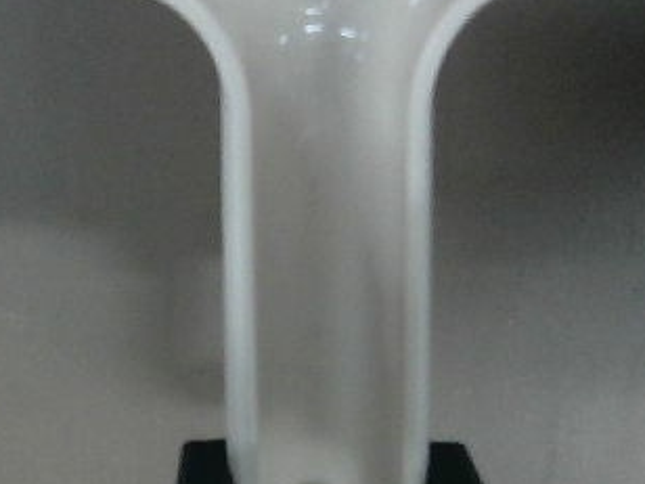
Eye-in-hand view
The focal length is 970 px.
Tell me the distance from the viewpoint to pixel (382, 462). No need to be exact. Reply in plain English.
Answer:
Approximately 16cm.
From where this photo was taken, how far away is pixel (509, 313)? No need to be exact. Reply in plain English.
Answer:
Maybe 23cm.
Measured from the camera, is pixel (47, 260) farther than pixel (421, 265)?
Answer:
Yes.
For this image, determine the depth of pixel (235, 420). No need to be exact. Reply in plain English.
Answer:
It's roughly 16cm from the lens.
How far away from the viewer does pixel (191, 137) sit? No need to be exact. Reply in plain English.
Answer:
21cm from the camera.
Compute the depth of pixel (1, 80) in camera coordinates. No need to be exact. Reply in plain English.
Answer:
21cm from the camera.
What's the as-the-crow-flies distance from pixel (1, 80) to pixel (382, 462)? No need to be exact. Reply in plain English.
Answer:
My estimate is 12cm.
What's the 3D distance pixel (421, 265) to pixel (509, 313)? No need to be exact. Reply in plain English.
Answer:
It comes to 8cm.
